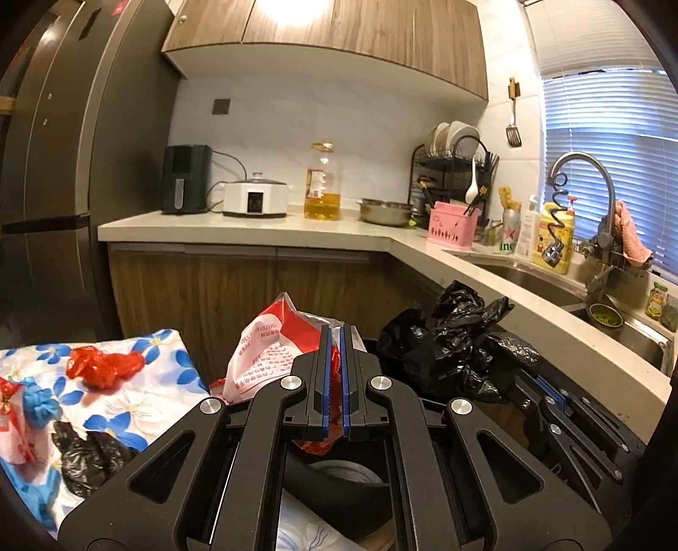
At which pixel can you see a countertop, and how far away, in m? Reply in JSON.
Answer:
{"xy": [254, 231], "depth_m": 0.710}

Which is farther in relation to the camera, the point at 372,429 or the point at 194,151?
the point at 194,151

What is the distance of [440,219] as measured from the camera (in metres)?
0.779

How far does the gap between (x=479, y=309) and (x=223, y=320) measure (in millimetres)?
788

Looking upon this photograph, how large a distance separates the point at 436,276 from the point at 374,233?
1.114ft

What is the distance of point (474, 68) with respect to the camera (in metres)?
0.870

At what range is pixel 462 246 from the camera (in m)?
0.730

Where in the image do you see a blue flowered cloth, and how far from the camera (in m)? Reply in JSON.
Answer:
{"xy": [140, 390], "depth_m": 0.262}

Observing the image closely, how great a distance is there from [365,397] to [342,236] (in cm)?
70.2

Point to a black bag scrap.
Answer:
[89, 462]

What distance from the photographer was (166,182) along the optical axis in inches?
33.78

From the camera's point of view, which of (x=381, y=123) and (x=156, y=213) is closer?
(x=156, y=213)

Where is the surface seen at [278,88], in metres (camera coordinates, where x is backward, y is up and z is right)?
(-1.061, 0.926, -0.296)

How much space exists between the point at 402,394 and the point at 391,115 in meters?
1.474

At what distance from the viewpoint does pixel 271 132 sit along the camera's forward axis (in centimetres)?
112.8

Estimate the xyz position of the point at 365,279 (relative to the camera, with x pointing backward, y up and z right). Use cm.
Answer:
(-84.1, -2.9, 9.3)

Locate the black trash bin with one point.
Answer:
(339, 492)

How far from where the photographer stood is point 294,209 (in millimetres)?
1243

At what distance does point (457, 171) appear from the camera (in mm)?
1112

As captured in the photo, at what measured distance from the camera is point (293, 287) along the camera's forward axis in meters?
0.796

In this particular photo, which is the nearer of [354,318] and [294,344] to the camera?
[294,344]
